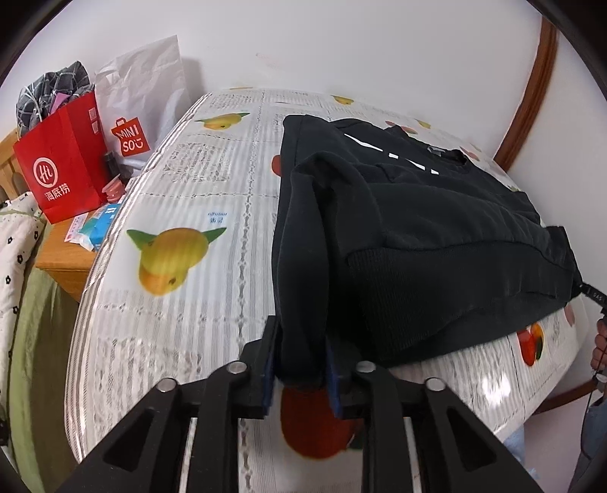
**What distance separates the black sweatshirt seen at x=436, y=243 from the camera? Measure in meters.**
0.133 metres.

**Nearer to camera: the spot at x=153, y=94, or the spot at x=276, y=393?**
The spot at x=276, y=393.

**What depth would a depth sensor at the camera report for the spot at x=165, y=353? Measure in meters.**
0.115 metres.

